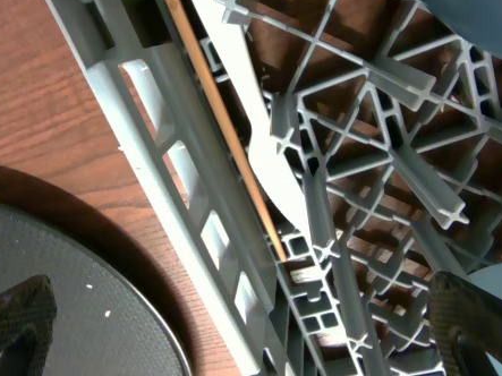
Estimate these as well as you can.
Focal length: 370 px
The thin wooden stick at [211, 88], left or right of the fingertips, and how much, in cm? 1.8 centimetres to the left
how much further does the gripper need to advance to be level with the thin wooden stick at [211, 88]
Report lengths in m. 0.135 metres
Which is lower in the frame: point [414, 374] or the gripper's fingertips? point [414, 374]
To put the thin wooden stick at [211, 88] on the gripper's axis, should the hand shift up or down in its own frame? up
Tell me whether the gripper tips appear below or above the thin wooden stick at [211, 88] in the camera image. below
